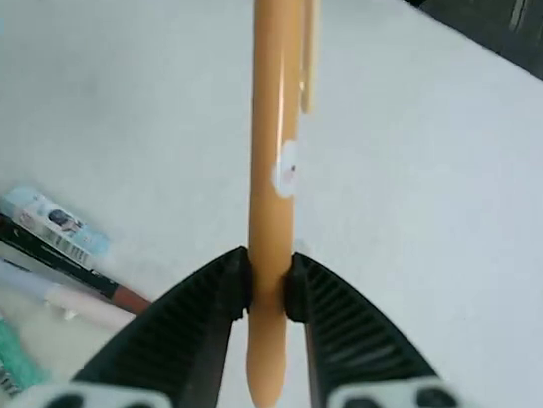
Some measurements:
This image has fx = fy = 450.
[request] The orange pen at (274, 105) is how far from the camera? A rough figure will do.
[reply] Around 12 cm.
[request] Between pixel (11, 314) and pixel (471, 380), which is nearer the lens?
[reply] Pixel (11, 314) is in front.
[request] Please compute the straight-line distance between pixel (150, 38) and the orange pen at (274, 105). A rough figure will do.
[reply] Somewhere around 20 cm.
